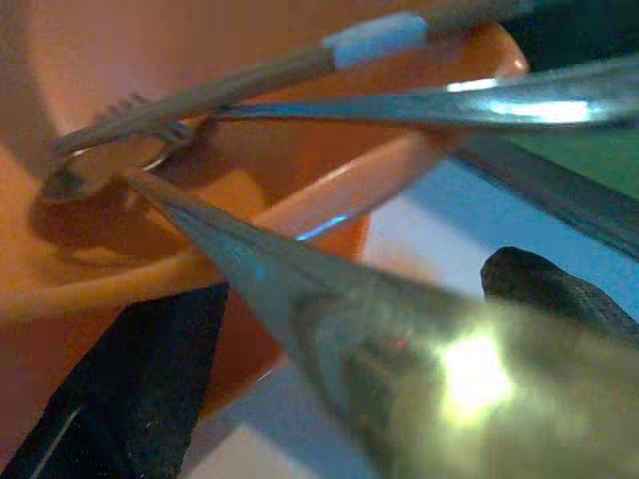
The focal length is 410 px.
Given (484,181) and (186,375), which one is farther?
(484,181)

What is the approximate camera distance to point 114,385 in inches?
2.23

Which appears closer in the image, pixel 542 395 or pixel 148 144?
pixel 542 395

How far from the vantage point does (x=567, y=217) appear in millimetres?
157

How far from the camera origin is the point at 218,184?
0.421ft

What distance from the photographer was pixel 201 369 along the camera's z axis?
0.075 metres

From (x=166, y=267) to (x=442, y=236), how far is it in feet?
0.379

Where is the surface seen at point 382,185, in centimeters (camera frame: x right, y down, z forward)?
(0.9, -0.9, 6.1)

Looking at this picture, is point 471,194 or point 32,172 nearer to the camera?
point 32,172

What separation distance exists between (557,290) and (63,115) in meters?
0.156

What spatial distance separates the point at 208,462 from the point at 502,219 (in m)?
0.133

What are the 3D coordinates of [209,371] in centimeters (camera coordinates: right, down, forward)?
(-2.2, 2.5, 7.9)

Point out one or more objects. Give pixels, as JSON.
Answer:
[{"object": "shiny metal handle", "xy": [300, 289]}]

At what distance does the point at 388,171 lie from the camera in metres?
0.060

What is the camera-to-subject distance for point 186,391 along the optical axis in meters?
0.070

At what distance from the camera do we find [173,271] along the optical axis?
6.2 centimetres

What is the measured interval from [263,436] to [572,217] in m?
0.138

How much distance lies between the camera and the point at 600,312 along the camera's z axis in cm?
6.7
